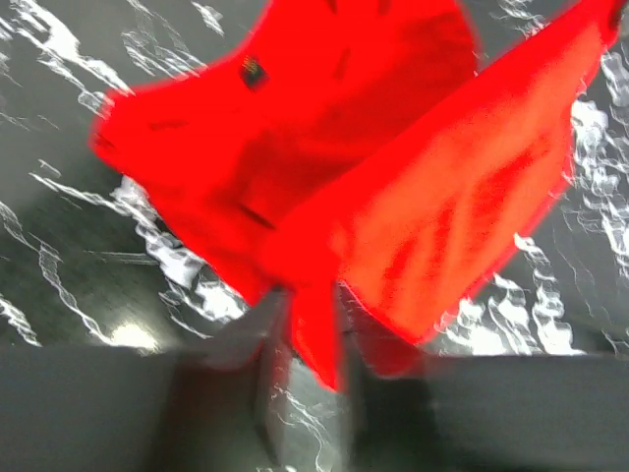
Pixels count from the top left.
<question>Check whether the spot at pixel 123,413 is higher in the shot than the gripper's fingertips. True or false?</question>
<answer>false</answer>
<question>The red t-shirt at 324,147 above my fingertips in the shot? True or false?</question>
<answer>true</answer>
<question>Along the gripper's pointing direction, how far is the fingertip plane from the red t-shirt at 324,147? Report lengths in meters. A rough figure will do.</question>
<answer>approx. 0.12 meters</answer>
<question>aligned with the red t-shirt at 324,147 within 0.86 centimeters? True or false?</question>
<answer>false</answer>
